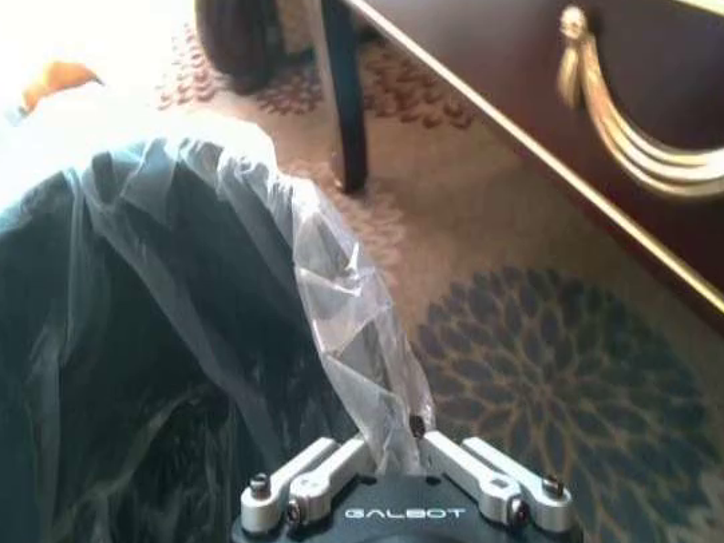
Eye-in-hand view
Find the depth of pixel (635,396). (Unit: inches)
21
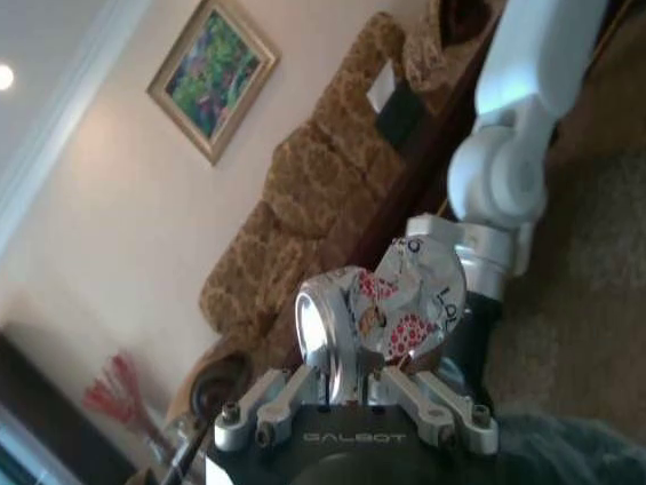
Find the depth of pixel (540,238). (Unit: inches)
46
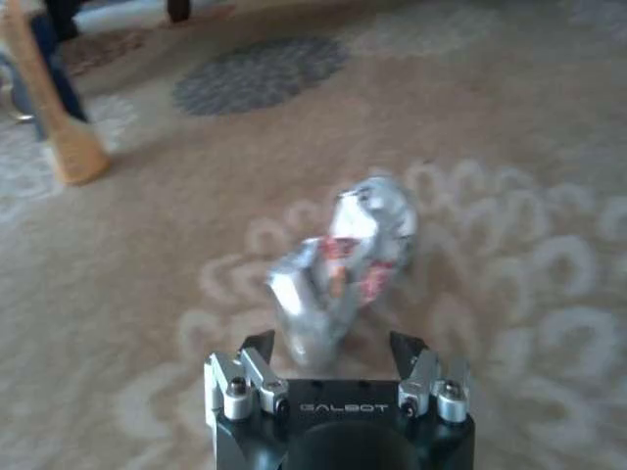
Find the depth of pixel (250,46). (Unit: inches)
30
